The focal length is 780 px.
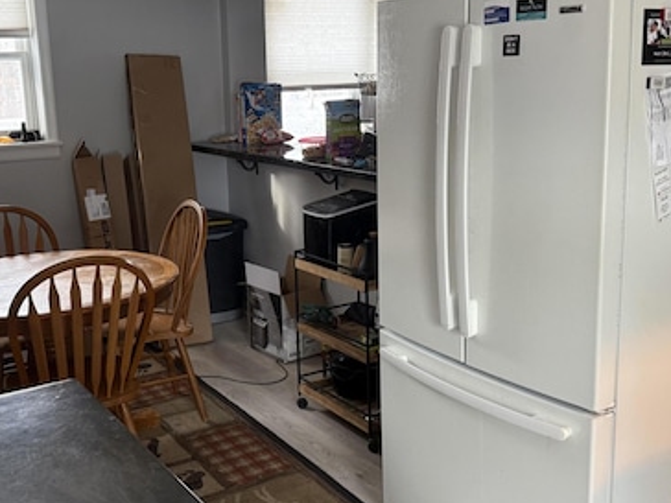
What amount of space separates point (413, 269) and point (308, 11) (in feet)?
10.5

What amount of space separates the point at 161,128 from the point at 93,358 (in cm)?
210

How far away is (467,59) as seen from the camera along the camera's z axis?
193 cm

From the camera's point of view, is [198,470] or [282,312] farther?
[282,312]

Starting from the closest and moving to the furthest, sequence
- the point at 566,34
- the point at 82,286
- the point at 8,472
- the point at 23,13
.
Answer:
the point at 8,472 → the point at 566,34 → the point at 82,286 → the point at 23,13

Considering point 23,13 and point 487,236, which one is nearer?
point 487,236

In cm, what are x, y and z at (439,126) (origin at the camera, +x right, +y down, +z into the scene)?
(26, -32, 203)

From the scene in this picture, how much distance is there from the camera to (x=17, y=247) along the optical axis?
4001 mm

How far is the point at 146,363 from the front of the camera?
159 inches

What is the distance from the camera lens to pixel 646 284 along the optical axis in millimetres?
1879

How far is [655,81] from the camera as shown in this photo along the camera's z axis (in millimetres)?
1784

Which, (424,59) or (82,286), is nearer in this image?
(424,59)

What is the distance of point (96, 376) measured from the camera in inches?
100

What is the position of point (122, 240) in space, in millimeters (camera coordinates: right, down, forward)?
(-1192, -61, 4292)

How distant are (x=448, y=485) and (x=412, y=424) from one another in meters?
0.20

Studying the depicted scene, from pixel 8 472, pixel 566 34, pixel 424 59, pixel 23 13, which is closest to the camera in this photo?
pixel 8 472

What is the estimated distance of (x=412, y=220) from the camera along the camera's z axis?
2.25 meters

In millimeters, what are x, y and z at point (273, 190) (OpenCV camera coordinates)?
(-350, -344, 4385)

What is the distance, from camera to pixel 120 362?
2.62 meters

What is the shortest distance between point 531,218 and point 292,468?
4.94 feet

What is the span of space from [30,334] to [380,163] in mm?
1237

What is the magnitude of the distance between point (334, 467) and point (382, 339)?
2.47 feet

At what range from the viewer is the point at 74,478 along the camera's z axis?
1124 millimetres
